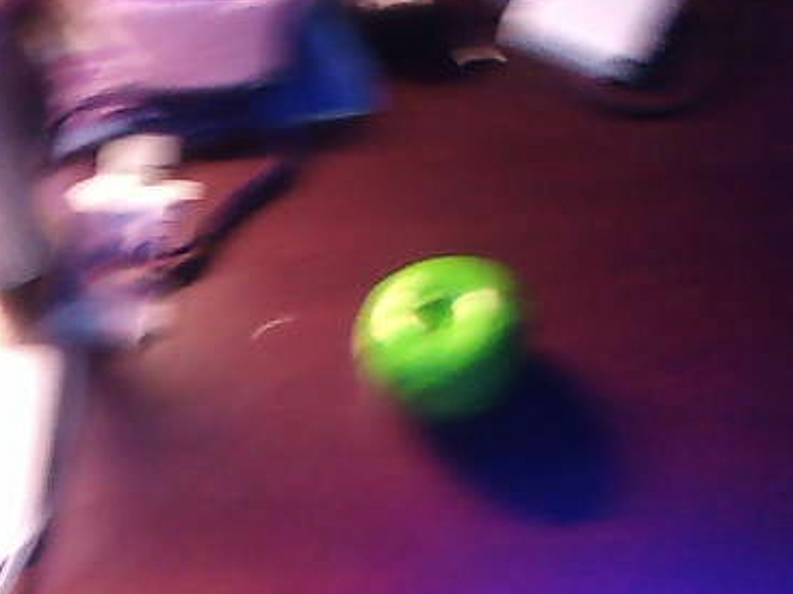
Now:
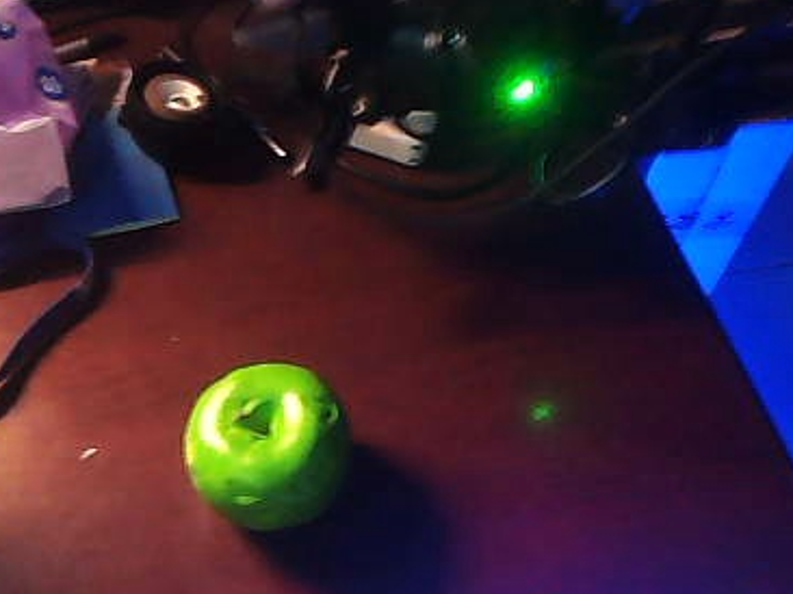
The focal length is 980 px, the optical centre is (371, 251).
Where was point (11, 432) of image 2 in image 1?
[204, 296]
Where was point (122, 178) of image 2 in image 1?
[323, 67]
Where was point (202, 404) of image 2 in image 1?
[380, 290]
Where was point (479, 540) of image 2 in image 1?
[643, 463]
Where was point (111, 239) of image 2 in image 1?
[316, 124]
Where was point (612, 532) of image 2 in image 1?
[784, 475]
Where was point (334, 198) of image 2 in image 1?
[536, 106]
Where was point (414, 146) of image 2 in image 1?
[620, 60]
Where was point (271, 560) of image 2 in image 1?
[434, 449]
